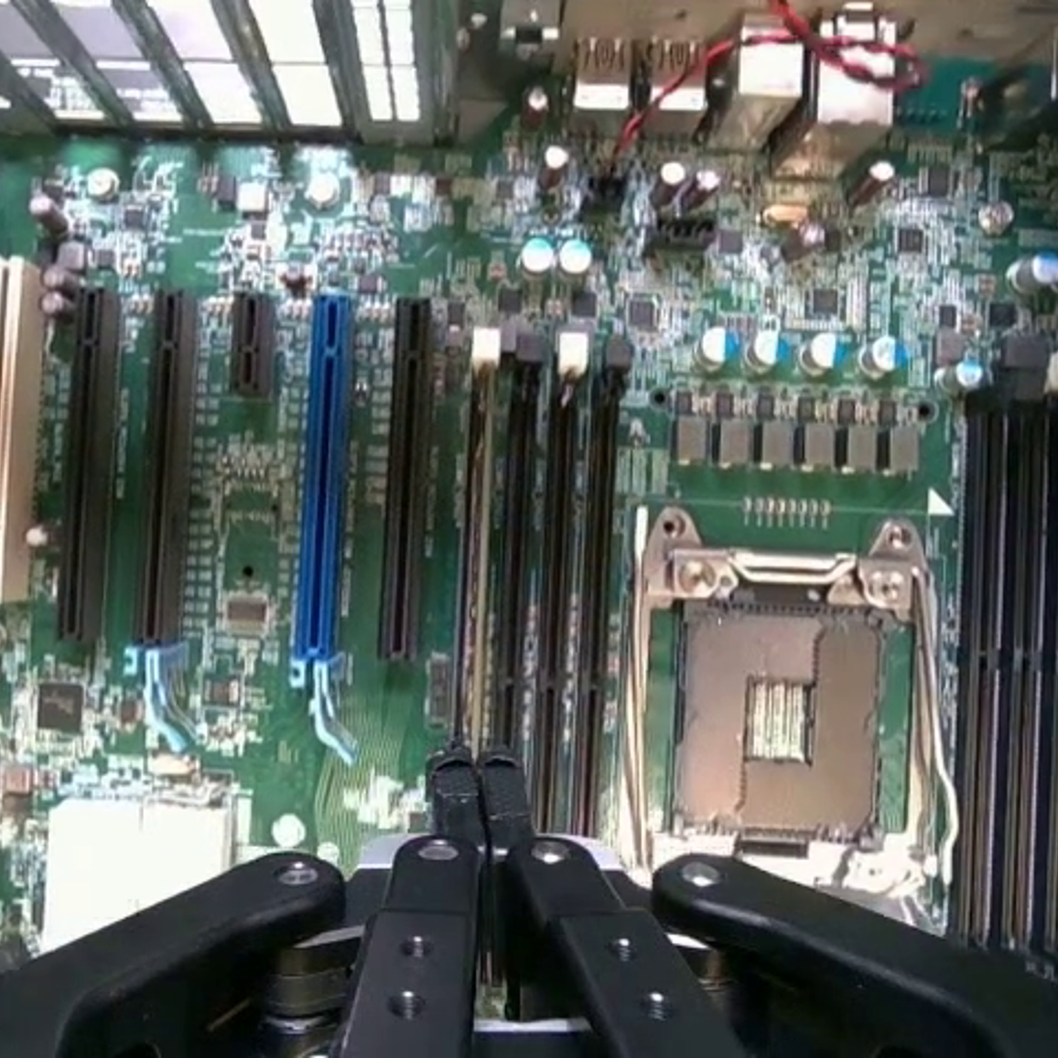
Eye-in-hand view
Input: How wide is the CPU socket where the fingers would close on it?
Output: Roughly 48mm
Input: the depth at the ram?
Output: Roughly 217mm
